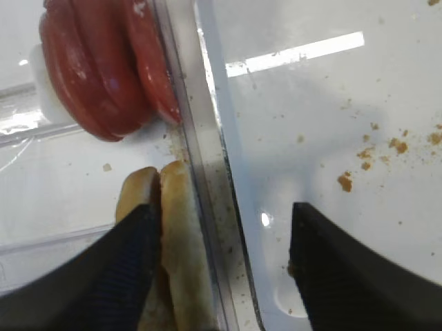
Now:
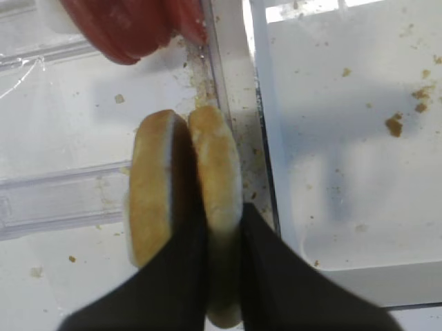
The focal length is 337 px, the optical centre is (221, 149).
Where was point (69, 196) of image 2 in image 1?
[59, 258]
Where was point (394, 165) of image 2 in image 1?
[349, 216]
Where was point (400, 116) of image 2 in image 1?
[349, 174]
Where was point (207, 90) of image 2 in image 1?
[184, 157]
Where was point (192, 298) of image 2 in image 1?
on the gripper
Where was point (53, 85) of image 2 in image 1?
[48, 158]
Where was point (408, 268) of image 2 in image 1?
hidden
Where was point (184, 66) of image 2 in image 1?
[164, 137]
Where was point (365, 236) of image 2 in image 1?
hidden
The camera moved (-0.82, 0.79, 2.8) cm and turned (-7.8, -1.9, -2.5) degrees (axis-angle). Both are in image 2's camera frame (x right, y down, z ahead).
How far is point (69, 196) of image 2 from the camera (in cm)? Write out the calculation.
Match in image 1: (59, 258)
Lens distortion: small
Corrected for the turn = (59, 258) rotated by (7.8, 1.9, 2.5) degrees = (74, 201)
Disparity in x = 74 − 69 = 5 px, too small to triangulate
Estimated depth ≈ 21.3 cm
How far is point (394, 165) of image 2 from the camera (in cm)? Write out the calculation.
Match in image 1: (349, 216)
Lens distortion: small
Corrected for the turn = (349, 216) rotated by (7.8, 1.9, 2.5) degrees = (357, 176)
Disparity in x = 357 − 394 = -37 px
Pixels from centre = 357 − 221 = 136 px
Depth = (focal length × move right − pixels from centre × move ahead) ÷ disparity = (337 × (-0.82) − 136 × 2.8) ÷ (-37) = (-276.34 − 380.8) ÷ (-37) = -657.14 ÷ (-37) = 17.8 cm
